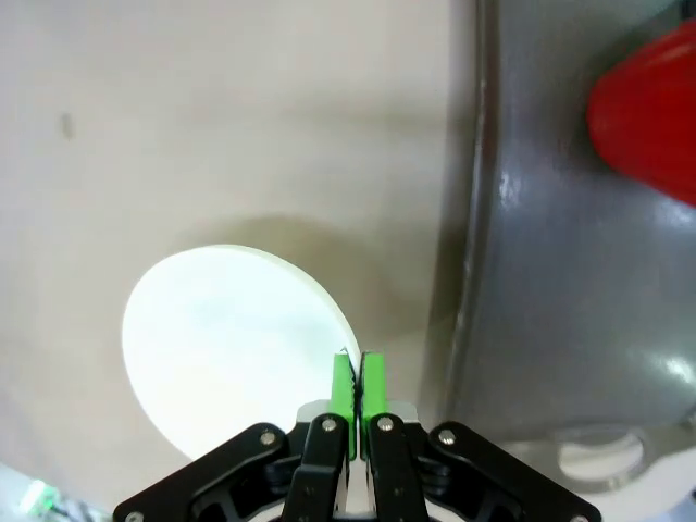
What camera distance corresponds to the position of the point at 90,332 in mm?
230

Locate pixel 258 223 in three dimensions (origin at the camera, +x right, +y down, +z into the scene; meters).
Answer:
(-0.050, -0.024, 0.203)

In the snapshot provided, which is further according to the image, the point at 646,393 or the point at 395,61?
the point at 646,393

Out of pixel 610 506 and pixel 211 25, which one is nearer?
pixel 211 25

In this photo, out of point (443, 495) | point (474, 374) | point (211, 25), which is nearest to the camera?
point (443, 495)

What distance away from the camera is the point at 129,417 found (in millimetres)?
251

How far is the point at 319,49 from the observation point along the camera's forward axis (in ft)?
0.571

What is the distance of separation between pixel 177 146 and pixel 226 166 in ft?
0.103

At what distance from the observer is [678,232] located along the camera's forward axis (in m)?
0.189

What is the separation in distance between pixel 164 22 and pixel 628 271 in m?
0.304

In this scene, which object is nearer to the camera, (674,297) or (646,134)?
(646,134)

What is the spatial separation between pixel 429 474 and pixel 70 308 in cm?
25.6

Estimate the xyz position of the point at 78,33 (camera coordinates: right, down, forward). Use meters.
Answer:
(-0.170, -0.147, 0.170)

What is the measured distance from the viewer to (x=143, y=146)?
0.192 m

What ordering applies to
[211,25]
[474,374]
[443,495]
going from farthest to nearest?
[474,374], [211,25], [443,495]

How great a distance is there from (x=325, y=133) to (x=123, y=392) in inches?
8.92

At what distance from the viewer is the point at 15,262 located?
0.715ft

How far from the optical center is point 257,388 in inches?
7.03

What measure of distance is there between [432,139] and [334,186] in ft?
0.178

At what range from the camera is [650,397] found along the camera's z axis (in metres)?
0.226

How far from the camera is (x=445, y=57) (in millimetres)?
172

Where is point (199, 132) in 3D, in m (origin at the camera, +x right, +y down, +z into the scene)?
(-0.081, -0.072, 0.189)

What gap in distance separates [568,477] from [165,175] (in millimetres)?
326
